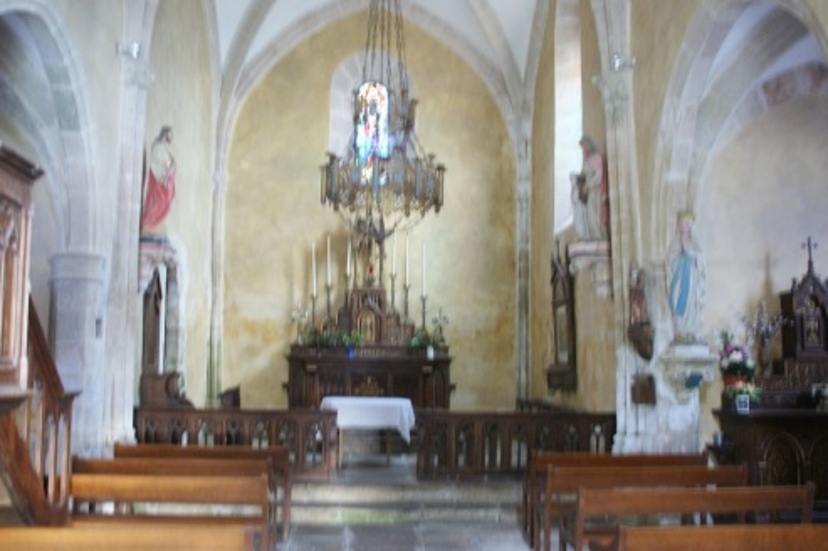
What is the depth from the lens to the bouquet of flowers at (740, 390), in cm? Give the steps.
Edge pixels: (724, 388), (761, 392)
True span parallel to the image plane ≈ 37.0 cm
Span in the image = √((761 − 724)² + (392 − 388)²) = 37 px
Focal length ≈ 870 px
Depth = focal length × true span ÷ span in the image = 870 × 37.0 ÷ 37 = 870.0 cm
